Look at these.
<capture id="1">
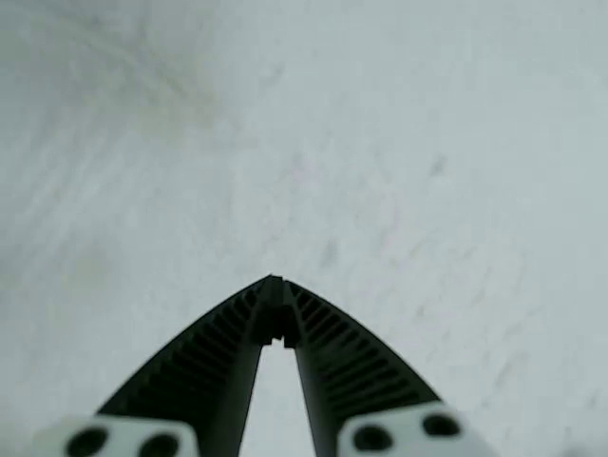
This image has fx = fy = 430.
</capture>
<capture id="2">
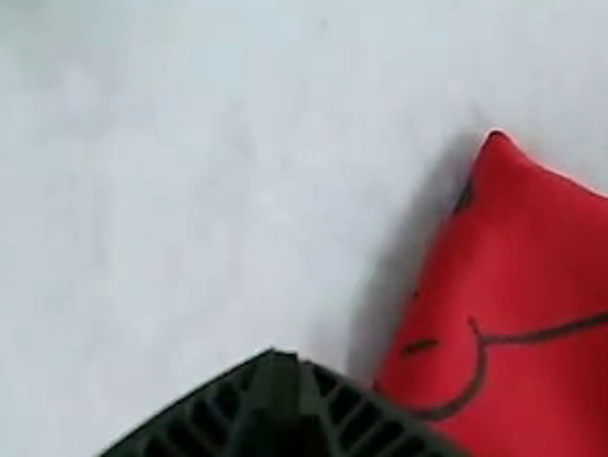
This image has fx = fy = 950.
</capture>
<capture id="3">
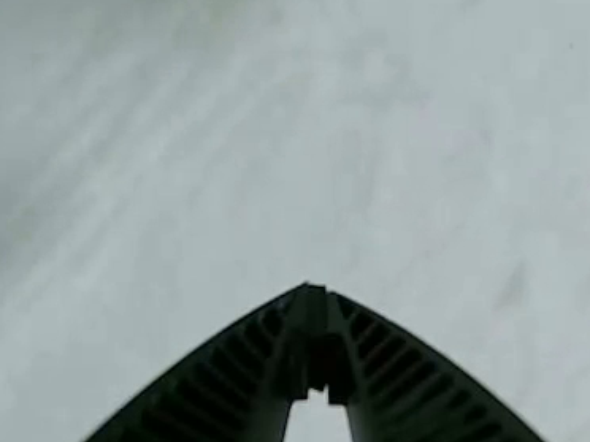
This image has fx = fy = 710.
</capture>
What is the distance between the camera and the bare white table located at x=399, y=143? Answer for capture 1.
19.7 centimeters.
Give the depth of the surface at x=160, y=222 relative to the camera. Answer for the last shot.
18.9 centimeters.
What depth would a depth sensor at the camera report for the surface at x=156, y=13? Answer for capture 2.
19.7 centimeters.
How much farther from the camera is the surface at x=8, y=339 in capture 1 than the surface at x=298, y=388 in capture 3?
6.1 centimeters.
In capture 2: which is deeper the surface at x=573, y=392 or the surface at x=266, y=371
The surface at x=573, y=392.
